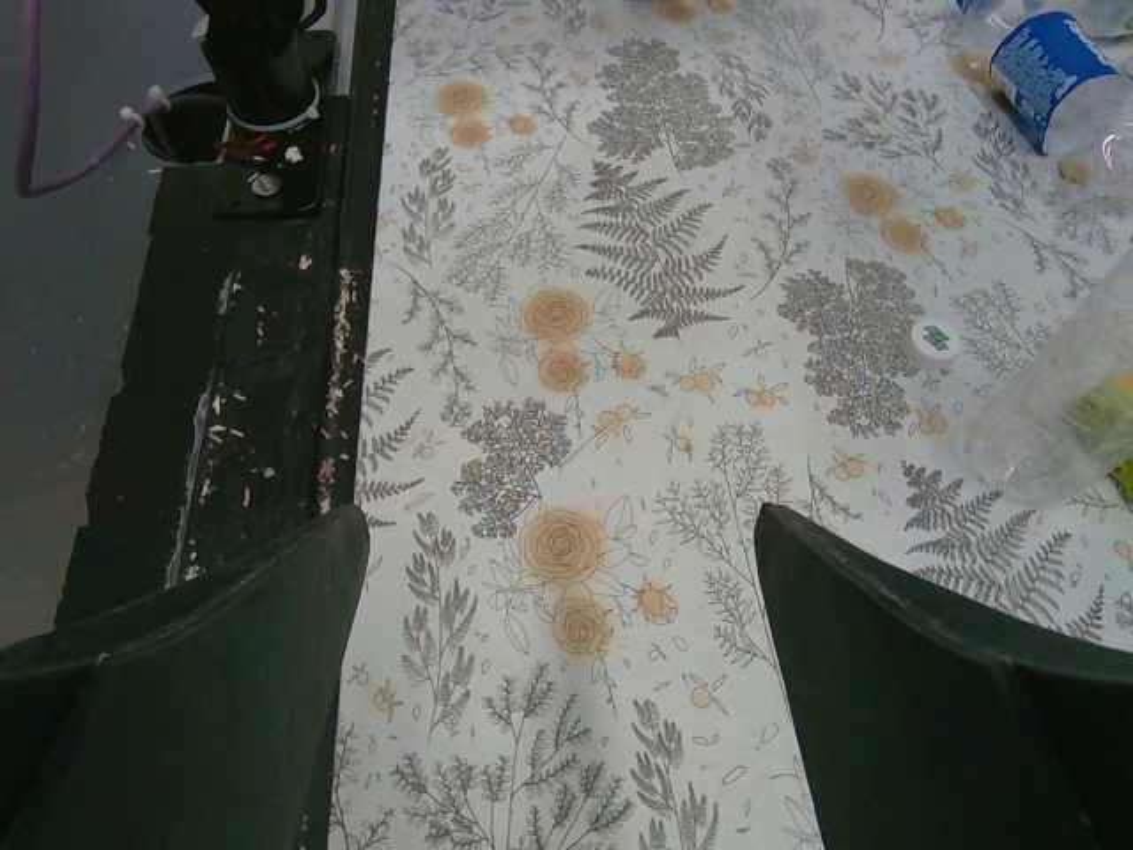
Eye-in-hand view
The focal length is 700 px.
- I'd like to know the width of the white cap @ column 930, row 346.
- 3.0 centimeters.
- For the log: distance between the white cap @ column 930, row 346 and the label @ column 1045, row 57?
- 24.0 centimeters.
